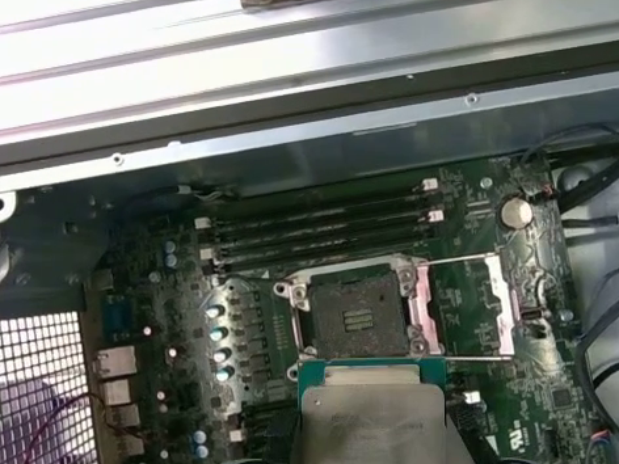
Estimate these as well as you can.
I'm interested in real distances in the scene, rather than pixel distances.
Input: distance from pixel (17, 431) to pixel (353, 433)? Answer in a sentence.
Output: Pixel (17, 431) and pixel (353, 433) are 17.6 cm apart.
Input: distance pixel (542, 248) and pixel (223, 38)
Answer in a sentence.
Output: The 3D distance between pixel (542, 248) and pixel (223, 38) comes to 26.9 cm.
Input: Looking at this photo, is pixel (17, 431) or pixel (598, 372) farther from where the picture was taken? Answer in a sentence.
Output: Of pixel (17, 431) and pixel (598, 372), the one with the larger depth is pixel (598, 372).
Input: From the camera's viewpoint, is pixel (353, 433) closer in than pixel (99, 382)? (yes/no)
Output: Yes.
